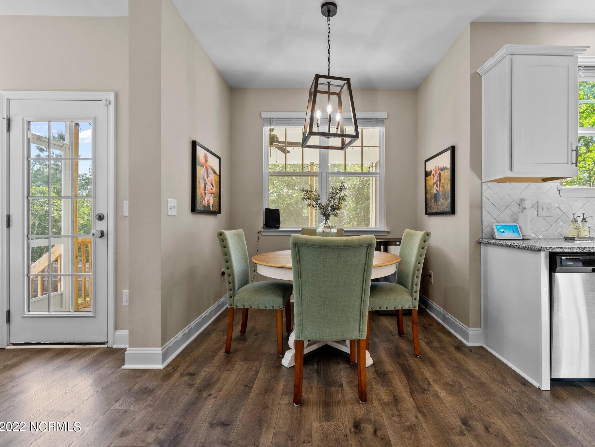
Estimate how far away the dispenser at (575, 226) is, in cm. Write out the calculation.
Edges: (574, 213), (573, 237)
Real span ~ 18.9 cm
Span in the image = sqrt((574 - 573)**2 + (237 - 213)**2) = 24 px
Focal length ~ 260 px
Distance = focal length * real span / span in the image = 260 * 18.9 / 24 = 204.8 cm
